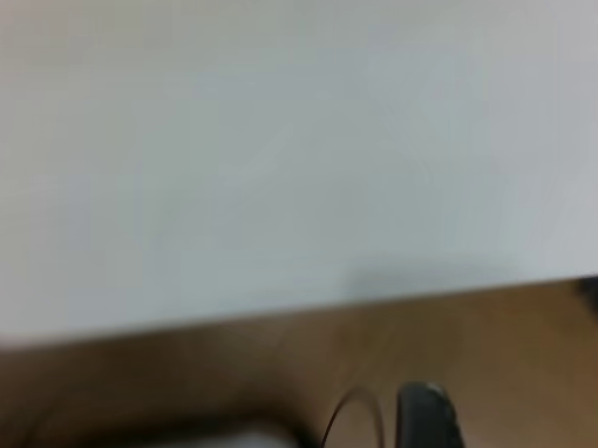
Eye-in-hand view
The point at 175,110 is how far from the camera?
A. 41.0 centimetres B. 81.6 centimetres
A
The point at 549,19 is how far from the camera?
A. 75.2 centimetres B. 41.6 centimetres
B
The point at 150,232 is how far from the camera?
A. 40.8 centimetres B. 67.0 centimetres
A
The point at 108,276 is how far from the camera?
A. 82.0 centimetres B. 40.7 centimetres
B
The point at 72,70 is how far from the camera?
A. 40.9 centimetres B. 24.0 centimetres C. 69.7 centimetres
A
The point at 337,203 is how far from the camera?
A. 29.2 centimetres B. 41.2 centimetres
B
